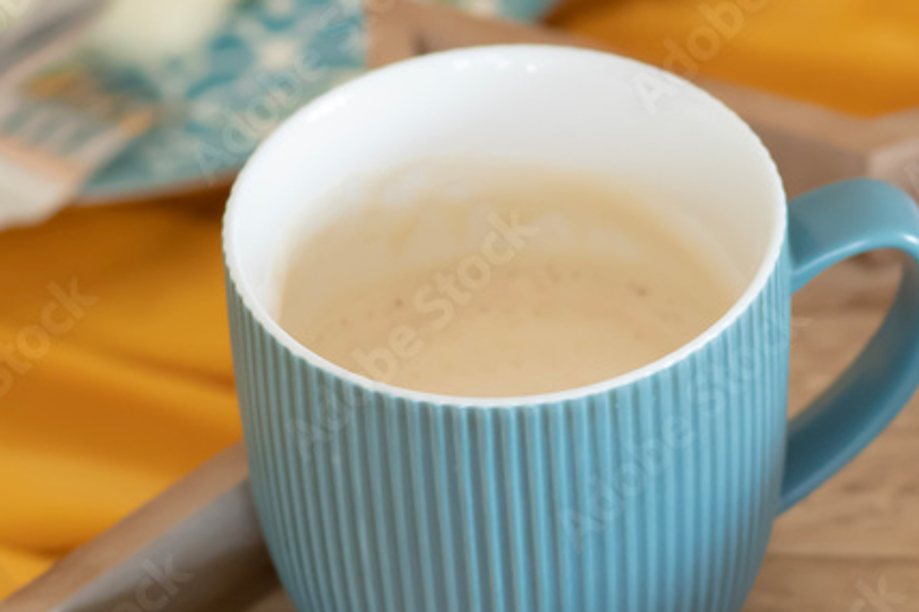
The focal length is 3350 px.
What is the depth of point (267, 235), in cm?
52.8
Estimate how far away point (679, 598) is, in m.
0.521
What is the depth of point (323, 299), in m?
0.548
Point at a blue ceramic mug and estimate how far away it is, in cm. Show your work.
Location: (585, 464)
Edges: (301, 606), (874, 181)
Span in the image = √((874 - 301)² + (606 - 181)²) = 713 px
True span ≈ 11.0 cm
Distance from the camera = focal length · true span / span in the image = 3350 · 11.0 / 713 = 51.7 cm
